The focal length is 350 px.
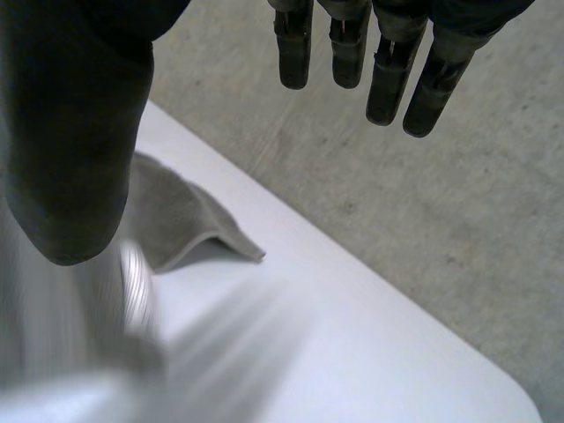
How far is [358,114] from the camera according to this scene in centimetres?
63.2

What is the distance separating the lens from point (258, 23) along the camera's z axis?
26.54 inches

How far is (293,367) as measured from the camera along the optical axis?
0.387m

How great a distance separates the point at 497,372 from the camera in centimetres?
59.7

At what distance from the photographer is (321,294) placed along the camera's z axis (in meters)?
0.525

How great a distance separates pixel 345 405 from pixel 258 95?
0.563 metres

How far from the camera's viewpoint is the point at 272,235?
0.589 meters

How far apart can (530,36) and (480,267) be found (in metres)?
0.369

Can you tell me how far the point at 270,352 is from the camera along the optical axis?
0.390 meters

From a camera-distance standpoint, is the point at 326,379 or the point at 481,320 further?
the point at 481,320

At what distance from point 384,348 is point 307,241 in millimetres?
223

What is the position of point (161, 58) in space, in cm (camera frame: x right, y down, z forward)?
(-26.4, -33.9, 77.9)

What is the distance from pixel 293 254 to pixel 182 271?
0.215 metres

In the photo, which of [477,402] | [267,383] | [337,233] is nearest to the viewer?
[267,383]

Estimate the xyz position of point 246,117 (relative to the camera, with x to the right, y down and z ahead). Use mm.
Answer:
(-68, -189, 724)

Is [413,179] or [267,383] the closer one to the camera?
[267,383]

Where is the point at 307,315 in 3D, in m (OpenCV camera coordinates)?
(0.038, 0.144, 0.470)

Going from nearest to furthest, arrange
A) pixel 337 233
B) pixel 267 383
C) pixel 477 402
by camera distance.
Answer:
pixel 267 383 < pixel 477 402 < pixel 337 233

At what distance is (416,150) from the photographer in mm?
604

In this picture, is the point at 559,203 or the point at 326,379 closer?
the point at 326,379

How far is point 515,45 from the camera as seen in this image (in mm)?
521

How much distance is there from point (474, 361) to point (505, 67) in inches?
19.00

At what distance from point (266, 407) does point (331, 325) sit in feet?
0.552
